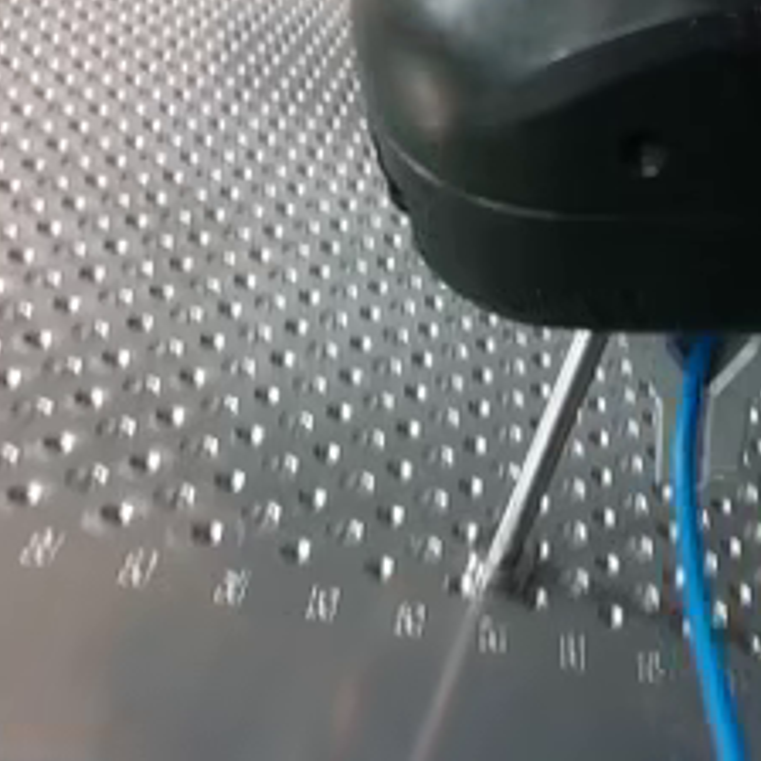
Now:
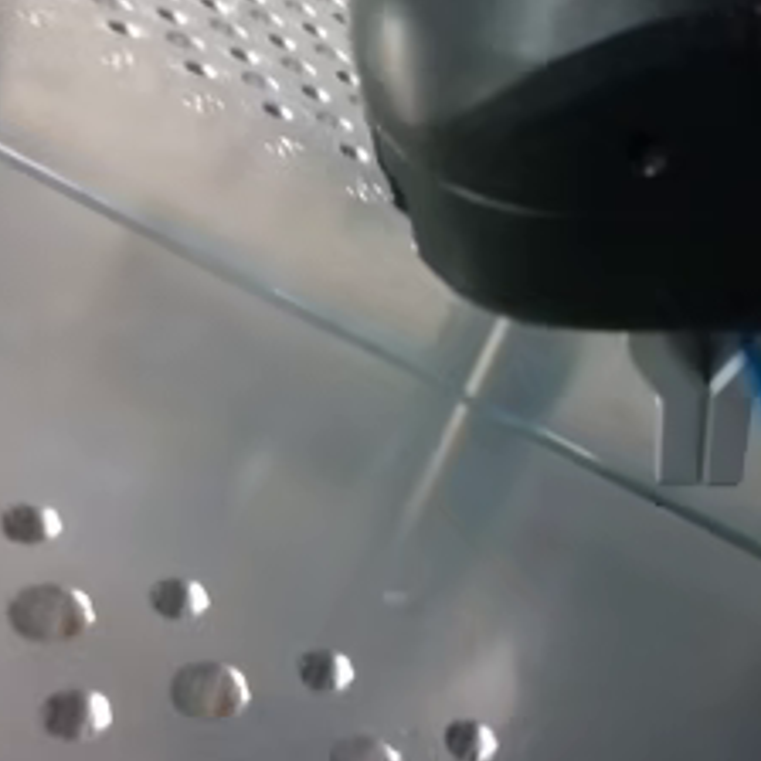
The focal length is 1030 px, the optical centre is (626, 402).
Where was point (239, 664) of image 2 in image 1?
out of view
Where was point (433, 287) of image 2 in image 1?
[428, 701]
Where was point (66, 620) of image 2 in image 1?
out of view
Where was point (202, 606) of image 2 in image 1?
out of view
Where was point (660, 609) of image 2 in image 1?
out of view
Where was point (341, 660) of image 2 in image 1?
out of view
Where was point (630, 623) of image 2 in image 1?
out of view
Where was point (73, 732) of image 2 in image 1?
out of view
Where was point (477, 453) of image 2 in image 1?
out of view
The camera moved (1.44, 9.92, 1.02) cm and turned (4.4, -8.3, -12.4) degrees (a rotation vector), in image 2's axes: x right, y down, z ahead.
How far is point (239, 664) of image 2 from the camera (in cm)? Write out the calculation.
Match in image 1: out of view, so can't triangulate
Estimated depth ≈ 12.4 cm
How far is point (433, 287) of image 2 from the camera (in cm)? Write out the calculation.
Match in image 1: (428, 701)
Lens distortion: small
With the camera's turn undone = (428, 701) rotated by (-4.4, 8.3, 12.4) degrees = (508, 747)
Parallax in y = 747 − 287 = 460 px
Pixels from centre = 747 − 402 = 345 px
Depth = (focal length × move down − pixels from centre × move ahead) ÷ parallax = (1030 × 9.92 − 345 × 1.02) ÷ 460 = (10217.6 − 351.9) ÷ 460 = 9865.7 ÷ 460 = 21.4 cm
